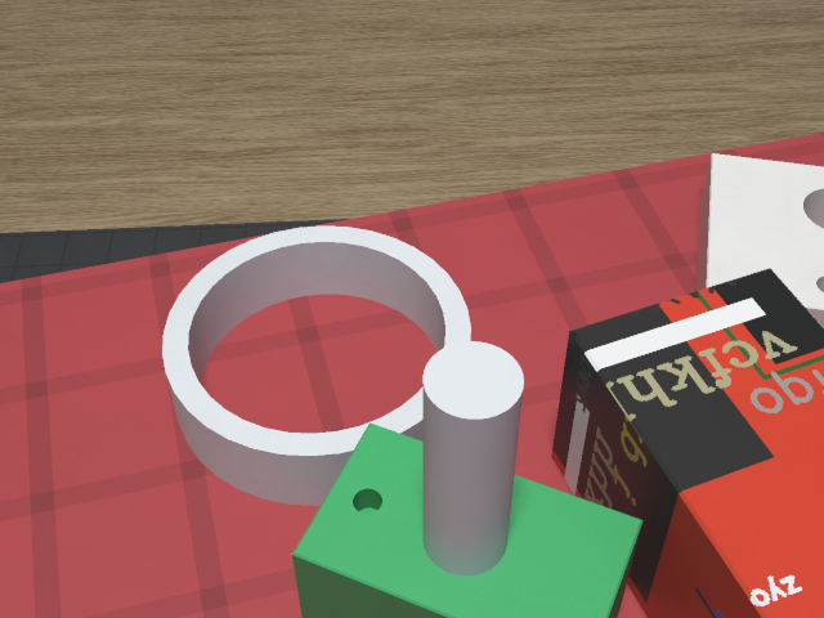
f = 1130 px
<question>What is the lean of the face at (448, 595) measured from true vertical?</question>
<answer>~90 degrees</answer>
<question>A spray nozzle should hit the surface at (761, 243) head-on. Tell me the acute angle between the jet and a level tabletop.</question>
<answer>~90 degrees</answer>
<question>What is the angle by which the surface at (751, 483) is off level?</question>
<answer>~0 degrees</answer>
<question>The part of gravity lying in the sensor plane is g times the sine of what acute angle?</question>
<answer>~43 degrees</answer>
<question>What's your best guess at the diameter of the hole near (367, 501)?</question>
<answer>~0.7 cm</answer>
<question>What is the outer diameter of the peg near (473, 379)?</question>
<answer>~2.0 cm</answer>
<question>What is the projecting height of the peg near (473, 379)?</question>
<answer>~5.8 cm</answer>
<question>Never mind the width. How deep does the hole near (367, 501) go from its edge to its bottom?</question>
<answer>~0.8 cm</answer>
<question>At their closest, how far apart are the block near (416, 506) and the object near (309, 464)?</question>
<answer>~0.7 cm</answer>
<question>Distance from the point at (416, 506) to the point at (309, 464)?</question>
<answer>~4.8 cm</answer>
